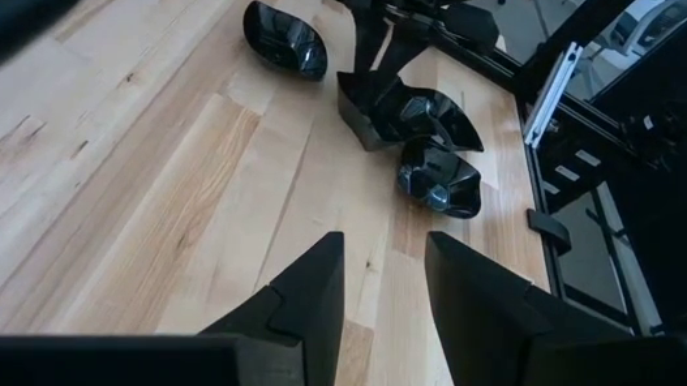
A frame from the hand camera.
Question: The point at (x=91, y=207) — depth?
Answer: 256 mm

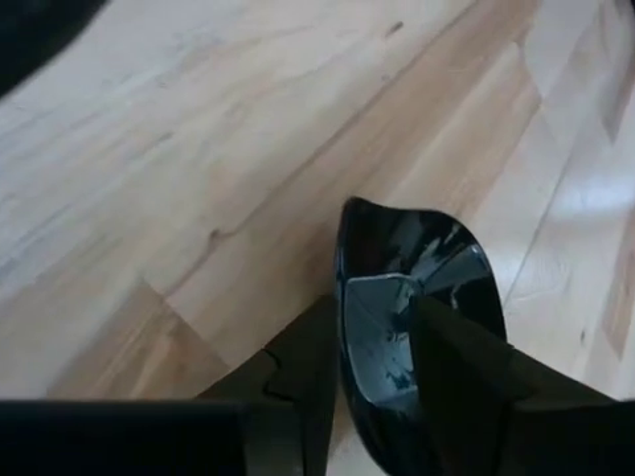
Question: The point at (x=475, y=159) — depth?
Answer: 217 mm

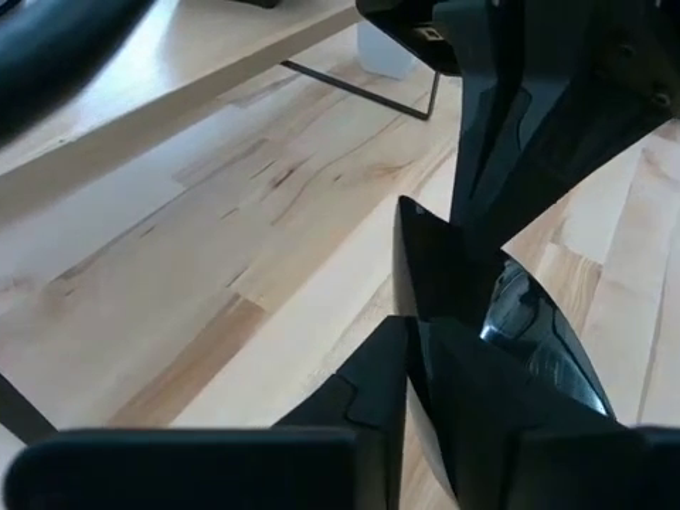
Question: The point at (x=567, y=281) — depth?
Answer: 321 mm

